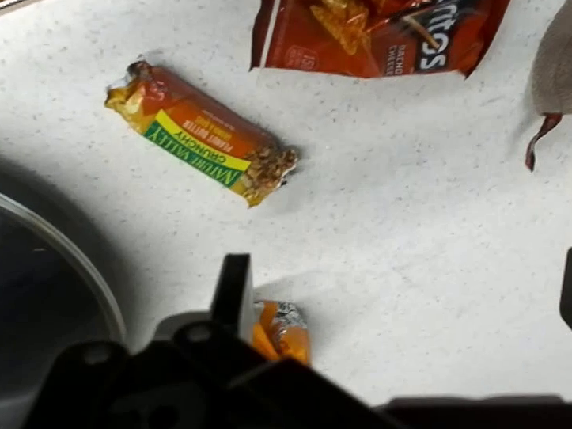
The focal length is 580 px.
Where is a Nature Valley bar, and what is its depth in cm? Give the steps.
Location: (203, 137)
Opposite edges: (125, 80), (282, 184)
Span in the image = √((282 - 125)² + (184 - 80)²) = 188 px
Real span ≈ 11.7 cm
Depth = focal length · real span / span in the image = 580 · 11.7 / 188 = 36.1 cm
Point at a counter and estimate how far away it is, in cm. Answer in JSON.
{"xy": [413, 191], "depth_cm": 43.1}
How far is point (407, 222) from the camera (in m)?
0.445
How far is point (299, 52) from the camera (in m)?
0.328
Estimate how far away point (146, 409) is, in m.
0.113
